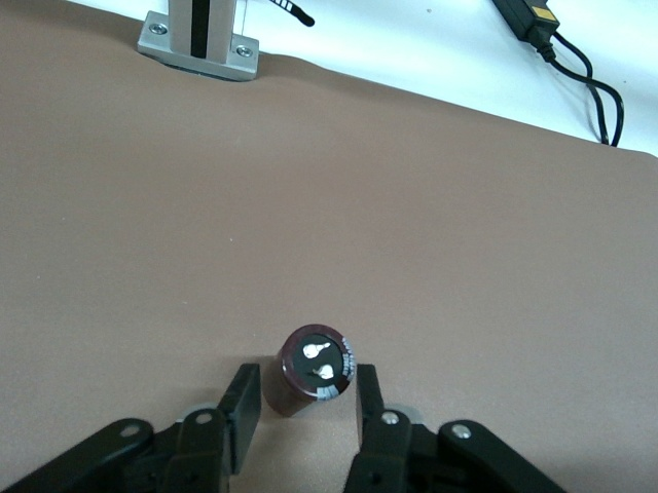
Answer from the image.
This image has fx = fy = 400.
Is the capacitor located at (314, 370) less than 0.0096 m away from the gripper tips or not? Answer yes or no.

No.

